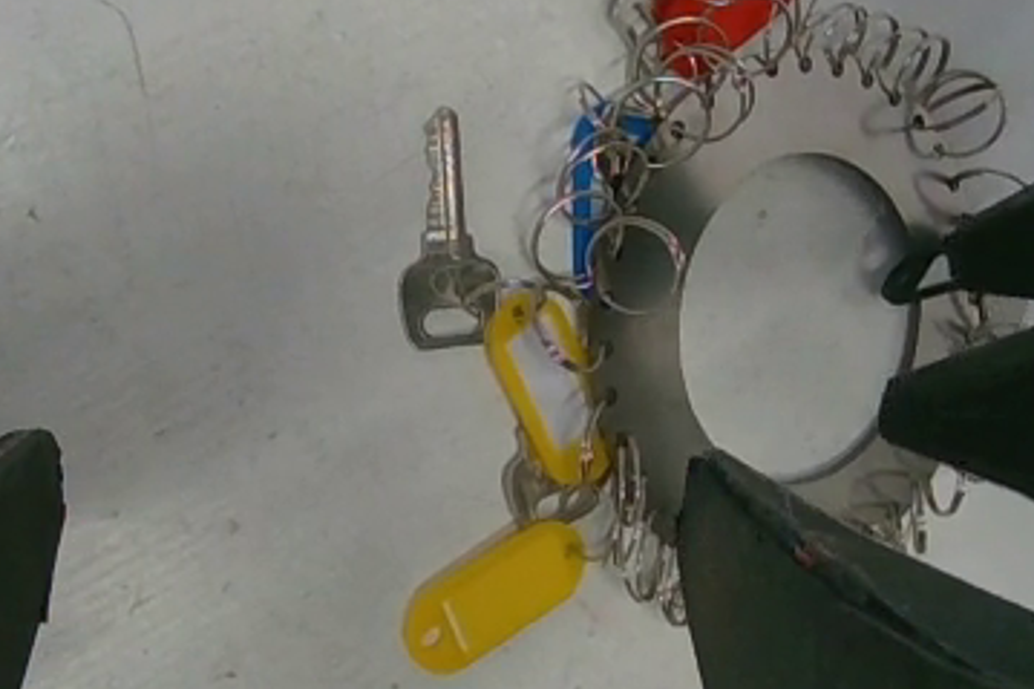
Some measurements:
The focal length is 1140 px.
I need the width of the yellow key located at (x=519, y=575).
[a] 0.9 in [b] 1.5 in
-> a
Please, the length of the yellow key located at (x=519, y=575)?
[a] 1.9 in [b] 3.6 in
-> a
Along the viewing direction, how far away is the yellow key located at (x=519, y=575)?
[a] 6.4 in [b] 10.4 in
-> b
